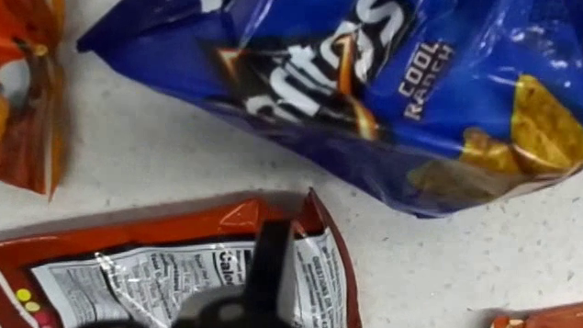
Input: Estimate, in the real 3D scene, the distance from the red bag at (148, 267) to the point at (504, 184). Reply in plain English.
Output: Roughly 139 mm in a straight line.
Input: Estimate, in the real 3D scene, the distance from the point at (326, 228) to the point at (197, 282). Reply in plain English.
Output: Roughly 52 mm in a straight line.
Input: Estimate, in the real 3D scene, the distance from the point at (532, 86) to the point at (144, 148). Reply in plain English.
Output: Roughly 144 mm in a straight line.
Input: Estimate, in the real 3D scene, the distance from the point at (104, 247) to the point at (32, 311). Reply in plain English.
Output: Roughly 48 mm in a straight line.
